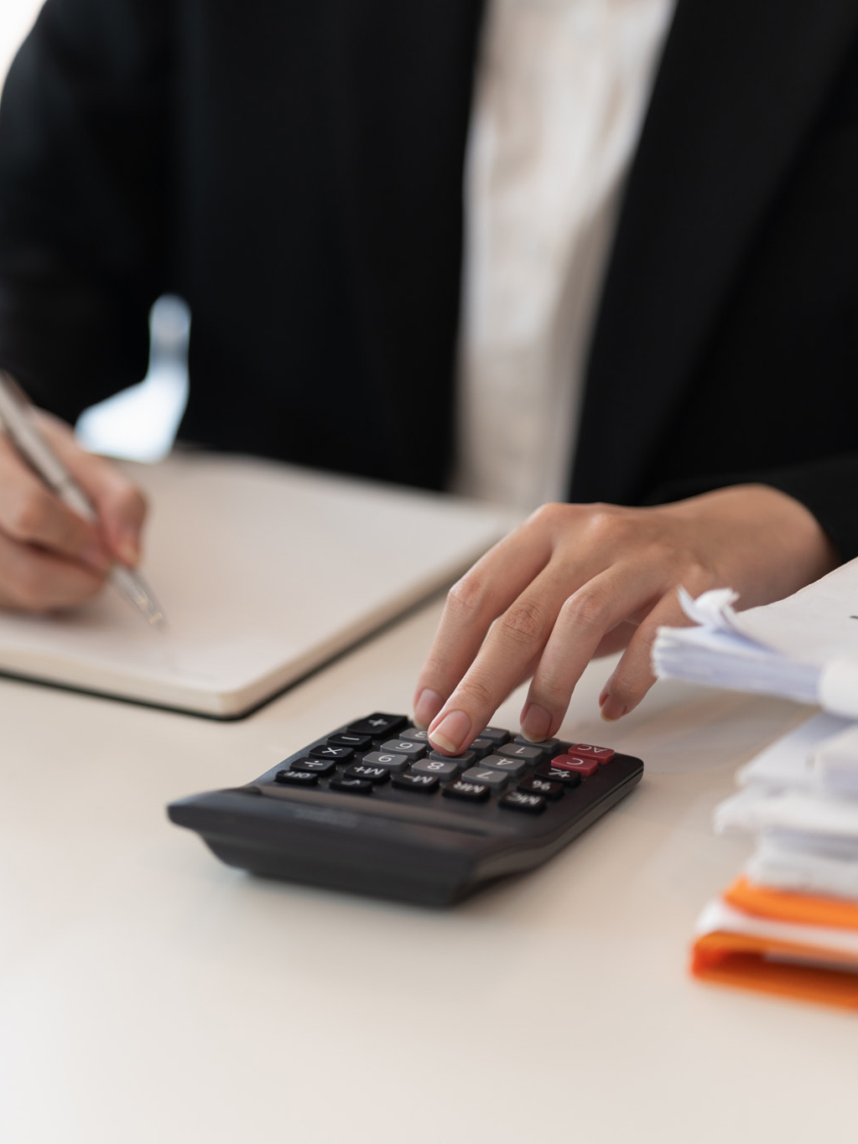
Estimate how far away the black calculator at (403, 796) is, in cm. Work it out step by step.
Endpoints: (169, 815), (641, 762)
Physical span ≈ 15.5 cm
Span in pixels = √((641 − 169)² + (815 − 762)²) = 475 px
Focal length ≈ 4040 px
Depth = focal length × physical span ÷ span in pixels = 4040 × 15.5 ÷ 475 = 131.8 cm
